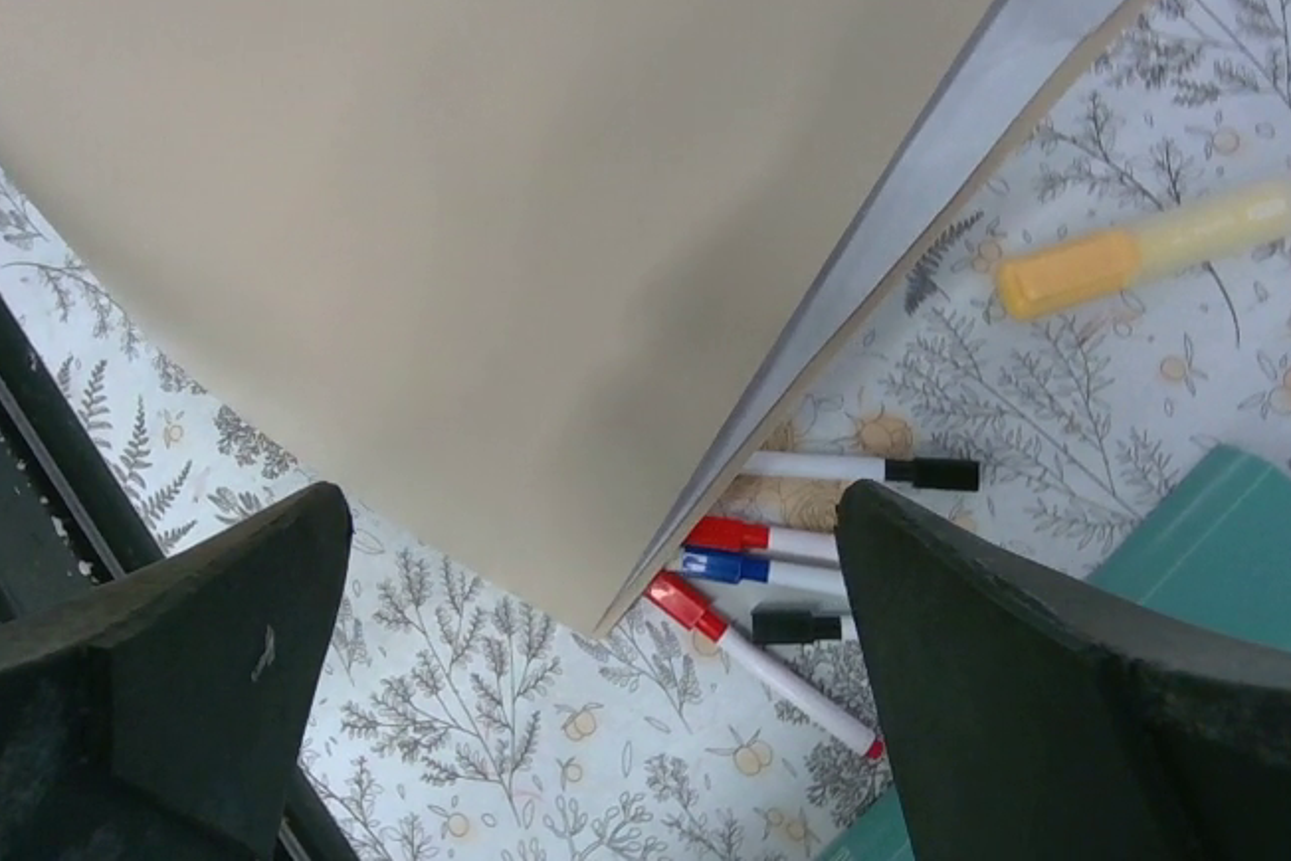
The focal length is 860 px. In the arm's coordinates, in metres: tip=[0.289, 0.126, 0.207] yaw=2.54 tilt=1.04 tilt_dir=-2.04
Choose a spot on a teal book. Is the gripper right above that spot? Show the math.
Teal book: at (1244, 563)
Going straight down, the gripper lands at: (705, 512)
Error right in the picture ≈ 0.185 m
Error up in the picture ≈ -0.019 m
Picture right, in the arm's axes = (cos(yaw), sin(yaw)) = (cos(2.54), sin(2.54)) = (-0.824, 0.566)
Picture up, in the arm's axes = (-sin(yaw), cos(yaw)) = (-0.566, -0.824)
Move = error right * picture right + error up * picture up = 0.185 * (-0.824, 0.566) + (-0.019) * (-0.566, -0.824) = (-0.142, 0.120) m
Goal = tip + move = (0.289, 0.126) + (-0.142, 0.120) = (0.147, 0.246) m
Distance to move = sqrt((-0.142)^2 + 0.120^2) = 0.186 m
Lined up (within 0.02 m)? 0.186 >= 0.02, so no
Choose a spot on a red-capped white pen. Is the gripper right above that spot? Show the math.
Red-capped white pen: at (830, 721)
Going straight down, the gripper lands at: (705, 512)
Error right in the picture ≈ 0.045 m
Error up in the picture ≈ -0.078 m
Picture right, in the arm's axes = (cos(yaw), sin(yaw)) = (cos(2.54), sin(2.54)) = (-0.824, 0.566)
Picture up, in the arm's axes = (-sin(yaw), cos(yaw)) = (-0.566, -0.824)
Move = error right * picture right + error up * picture up = 0.045 * (-0.824, 0.566) + (-0.078) * (-0.566, -0.824) = (0.007, 0.090) m
Goal = tip + move = (0.289, 0.126) + (0.007, 0.090) = (0.296, 0.216) m
Distance to move = sqrt(0.007^2 + 0.090^2) = 0.090 m
Lined up (within 0.02 m)? 0.090 >= 0.02, so no
